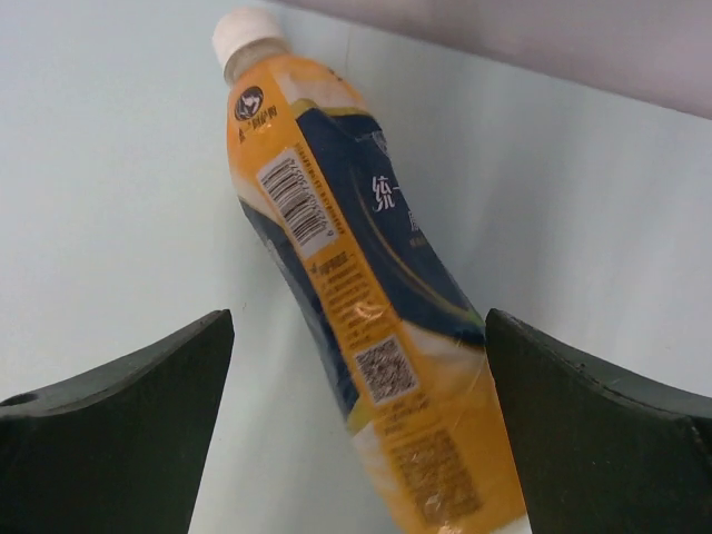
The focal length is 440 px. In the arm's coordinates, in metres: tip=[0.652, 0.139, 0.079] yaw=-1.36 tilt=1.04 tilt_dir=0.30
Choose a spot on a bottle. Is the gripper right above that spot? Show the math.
Bottle: at (398, 334)
Where the gripper would land: (357, 319)
Error right in the picture ≈ 0.015 m
Error up in the picture ≈ -0.005 m
Picture right, in the arm's axes = (cos(yaw), sin(yaw)) = (cos(-1.36), sin(-1.36)) = (0.209, -0.978)
Picture up, in the arm's axes = (-sin(yaw), cos(yaw)) = (0.978, 0.209)
Move = error right × picture right + error up × picture up = 0.015 × (0.209, -0.978) + (-0.005) × (0.978, 0.209) = (-0.002, -0.016) m
Target = tip + move = (0.652, 0.139) + (-0.002, -0.016) = (0.650, 0.123) m
Distance to move = √((-0.002)² + (-0.016)²) = 0.016 m
Lined up (within 0.02 m)? 0.016 < 0.02, so yes
